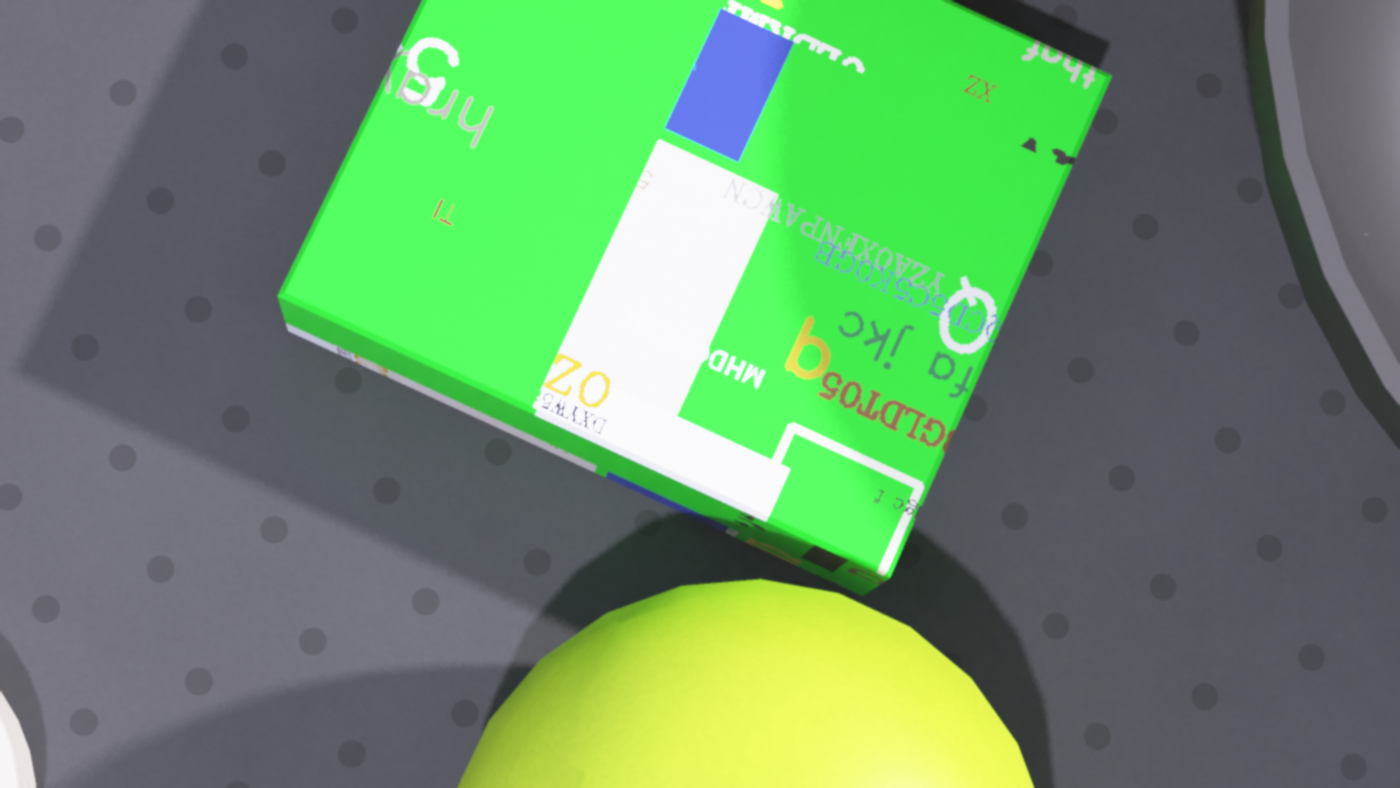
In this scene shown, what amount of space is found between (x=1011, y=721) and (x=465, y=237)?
4.20 inches

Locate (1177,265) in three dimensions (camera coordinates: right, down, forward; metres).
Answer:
(0.071, -0.019, 0.462)

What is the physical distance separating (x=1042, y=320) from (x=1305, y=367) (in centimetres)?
4.0

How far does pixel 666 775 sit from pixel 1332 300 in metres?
0.103

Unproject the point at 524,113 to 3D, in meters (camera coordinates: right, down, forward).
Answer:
(-0.024, -0.039, 0.428)

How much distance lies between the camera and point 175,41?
0.455 m

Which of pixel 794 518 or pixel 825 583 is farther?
pixel 825 583

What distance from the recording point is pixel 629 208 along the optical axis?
427 millimetres

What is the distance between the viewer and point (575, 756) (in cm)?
38.0

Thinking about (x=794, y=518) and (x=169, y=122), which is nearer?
(x=794, y=518)

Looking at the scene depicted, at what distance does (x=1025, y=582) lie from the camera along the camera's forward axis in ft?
1.486

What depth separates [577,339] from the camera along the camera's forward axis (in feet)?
1.389

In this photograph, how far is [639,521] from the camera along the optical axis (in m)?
0.450

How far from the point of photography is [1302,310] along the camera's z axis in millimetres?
462

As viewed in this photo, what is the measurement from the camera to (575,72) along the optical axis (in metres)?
0.429

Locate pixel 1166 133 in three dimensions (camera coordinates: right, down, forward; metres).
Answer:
(0.070, -0.039, 0.465)

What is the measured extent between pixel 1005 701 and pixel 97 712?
0.130 m

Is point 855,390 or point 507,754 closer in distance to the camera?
point 507,754

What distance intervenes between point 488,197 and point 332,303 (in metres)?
0.026

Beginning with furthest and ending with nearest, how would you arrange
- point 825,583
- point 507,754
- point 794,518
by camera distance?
point 825,583 > point 794,518 > point 507,754

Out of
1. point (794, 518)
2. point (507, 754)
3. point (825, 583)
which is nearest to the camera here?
point (507, 754)

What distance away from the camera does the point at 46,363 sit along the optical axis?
44.6 cm

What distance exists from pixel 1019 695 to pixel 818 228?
76mm
